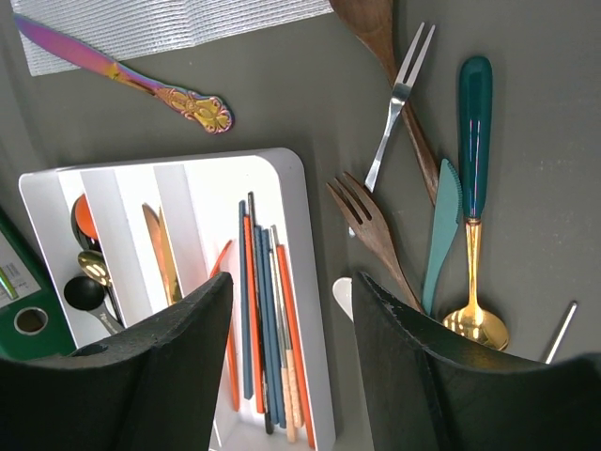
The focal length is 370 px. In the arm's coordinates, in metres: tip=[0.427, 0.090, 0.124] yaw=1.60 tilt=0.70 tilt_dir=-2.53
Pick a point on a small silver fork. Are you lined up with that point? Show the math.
Small silver fork: pixel (399, 103)
Going straight down, the gripper lands at: (357, 218)
Error right in the image ≈ 0.021 m
Error up in the image ≈ 0.069 m
Image right, in the arm's axes = (cos(yaw), sin(yaw)) = (cos(1.60), sin(1.60)) = (-0.029, 1.000)
Image up, in the arm's axes = (-sin(yaw), cos(yaw)) = (-1.000, -0.029)
Move = error right × image right + error up × image up = 0.021 × (-0.029, 1.000) + 0.069 × (-1.000, -0.029) = (-0.070, 0.019) m
Goal = tip + move = (0.427, 0.090) + (-0.070, 0.019) = (0.357, 0.109) m
Length of the move = √((-0.070)² + 0.019²) = 0.073 m
Lined up (within 0.02 m)? 0.073 ≥ 0.02, so no
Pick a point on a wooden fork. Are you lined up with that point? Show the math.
Wooden fork: pixel (371, 231)
Going straight down, the gripper lands at: (357, 218)
Error right in the image ≈ 0.010 m
Error up in the image ≈ -0.007 m
Image right, in the arm's axes = (cos(yaw), sin(yaw)) = (cos(1.60), sin(1.60)) = (-0.029, 1.000)
Image up, in the arm's axes = (-sin(yaw), cos(yaw)) = (-1.000, -0.029)
Move = error right × image right + error up × image up = 0.010 × (-0.029, 1.000) + (-0.007) × (-1.000, -0.029) = (0.007, 0.010) m
Goal = tip + move = (0.427, 0.090) + (0.007, 0.010) = (0.434, 0.100) m
Length of the move = √(0.007² + 0.010²) = 0.012 m
Lined up (within 0.02 m)? 0.012 < 0.02, so yes
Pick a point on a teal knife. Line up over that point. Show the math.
Teal knife: pixel (441, 235)
Going straight down, the gripper lands at: (357, 218)
Error right in the image ≈ 0.052 m
Error up in the image ≈ -0.005 m
Image right, in the arm's axes = (cos(yaw), sin(yaw)) = (cos(1.60), sin(1.60)) = (-0.029, 1.000)
Image up, in the arm's axes = (-sin(yaw), cos(yaw)) = (-1.000, -0.029)
Move = error right × image right + error up × image up = 0.052 × (-0.029, 1.000) + (-0.005) × (-1.000, -0.029) = (0.003, 0.052) m
Goal = tip + move = (0.427, 0.090) + (0.003, 0.052) = (0.430, 0.142) m
Length of the move = √(0.003² + 0.052²) = 0.052 m
Already lined up (within 0.02 m)? 0.052 ≥ 0.02, so no
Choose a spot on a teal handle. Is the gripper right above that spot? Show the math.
Teal handle: pixel (474, 169)
Going straight down, the gripper lands at: (357, 218)
Error right in the image ≈ 0.064 m
Error up in the image ≈ 0.036 m
Image right, in the arm's axes = (cos(yaw), sin(yaw)) = (cos(1.60), sin(1.60)) = (-0.029, 1.000)
Image up, in the arm's axes = (-sin(yaw), cos(yaw)) = (-1.000, -0.029)
Move = error right × image right + error up × image up = 0.064 × (-0.029, 1.000) + 0.036 × (-1.000, -0.029) = (-0.038, 0.063) m
Goal = tip + move = (0.427, 0.090) + (-0.038, 0.063) = (0.389, 0.153) m
Length of the move = √((-0.038)² + 0.063²) = 0.074 m
Lined up (within 0.02 m)? 0.074 ≥ 0.02, so no
